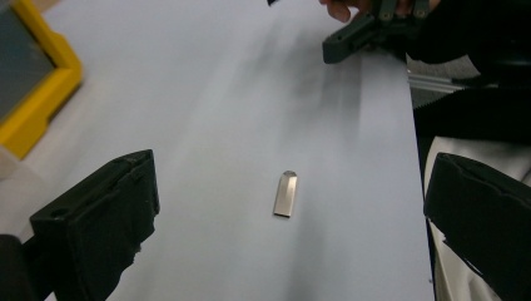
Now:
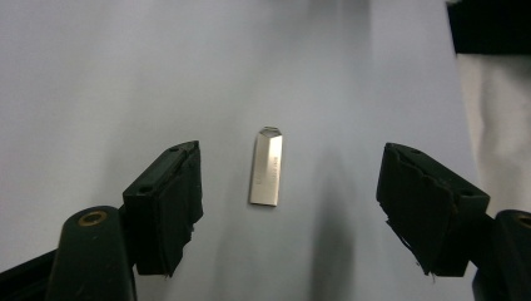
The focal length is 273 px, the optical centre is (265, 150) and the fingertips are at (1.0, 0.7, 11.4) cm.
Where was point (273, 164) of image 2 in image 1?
[290, 192]
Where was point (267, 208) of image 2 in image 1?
[284, 218]
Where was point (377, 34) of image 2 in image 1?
[363, 117]
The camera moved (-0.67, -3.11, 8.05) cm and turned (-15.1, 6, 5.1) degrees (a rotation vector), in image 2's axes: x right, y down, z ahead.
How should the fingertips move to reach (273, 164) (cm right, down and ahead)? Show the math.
In image 1: (290, 192)
Lens distortion: small
With the camera's turn undone = (290, 192) rotated by (15.1, -6, -5.1) degrees = (262, 119)
Shift in y = 119 − 164 = -45 px
Pixels from centre = 119 − 150 = -31 px
Depth = (focal length × move down − pixels from centre × move ahead) ÷ shift = (273 × (-3.11) − (-31) × 8.05) ÷ (-45) = (-849.03 − (-249.55)) ÷ (-45) = -599.48 ÷ (-45) = 13.3 cm
Right of the camera = (x − centre x) × depth ÷ focal length = (273 − 265) × 13.3 ÷ 273 = 0.4 cm
Down from the camera = (y − centre y) × depth ÷ focal length = (164 − 150) × 13.3 ÷ 273 = 0.7 cm
From the fingertips = (right, down, depth) − fingertips = (0.4, 0.7, 13.3) − (1.0, 0.7, 11.4) = (-0.6, 0.0, 1.9) cm
Between the fingers? no
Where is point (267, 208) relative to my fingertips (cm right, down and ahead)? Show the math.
In image 1: (284, 218)
Lens distortion: small
With the camera's turn undone = (284, 218) rotated by (15.1, -6, -5.1) degrees = (258, 144)
Shift in y = 144 − 208 = -64 px
Pixels from centre = 144 − 150 = -6 px
Depth = (focal length × move down − pixels from centre × move ahead) ÷ shift = (273 × (-3.11) − (-6) × 8.05) ÷ (-64) = (-849.03 − (-48.3)) ÷ (-64) = -800.73 ÷ (-64) = 12.5 cm
Right of the camera = (x − centre x) × depth ÷ focal length = (267 − 265) × 12.5 ÷ 273 = 0.1 cm
Down from the camera = (y − centre y) × depth ÷ focal length = (208 − 150) × 12.5 ÷ 273 = 2.7 cm
From the fingertips = (right, down, depth) − fingertips = (0.1, 2.7, 12.5) − (1.0, 0.7, 11.4) = (-0.9, 2.0, 1.1) cm
Between the fingers? no
